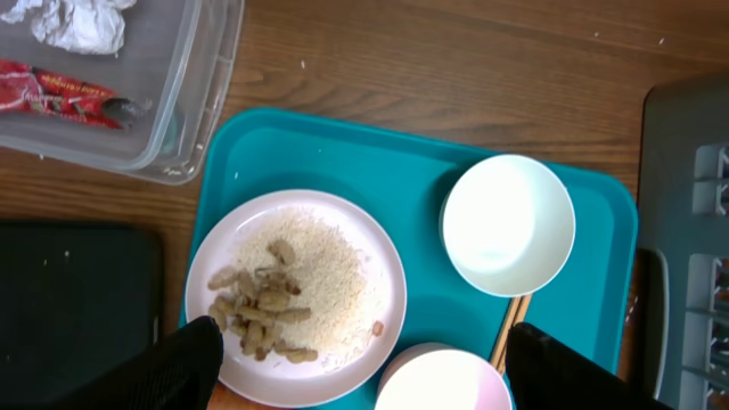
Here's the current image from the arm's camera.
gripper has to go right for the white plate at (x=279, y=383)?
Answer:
nope
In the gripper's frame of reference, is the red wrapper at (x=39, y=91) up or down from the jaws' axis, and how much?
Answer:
up: 0.029 m
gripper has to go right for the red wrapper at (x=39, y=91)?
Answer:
nope
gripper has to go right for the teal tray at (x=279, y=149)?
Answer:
nope
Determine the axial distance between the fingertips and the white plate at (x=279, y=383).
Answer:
~0.153 m
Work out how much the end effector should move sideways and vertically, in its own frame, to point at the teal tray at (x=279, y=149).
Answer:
left: 0.076 m, then down: 0.028 m
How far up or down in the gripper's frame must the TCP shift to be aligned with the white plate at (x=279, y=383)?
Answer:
down: 0.213 m
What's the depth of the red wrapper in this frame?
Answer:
~0.269 m
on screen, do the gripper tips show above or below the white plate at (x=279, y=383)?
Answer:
above
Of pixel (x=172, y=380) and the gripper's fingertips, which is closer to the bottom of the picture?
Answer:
pixel (x=172, y=380)
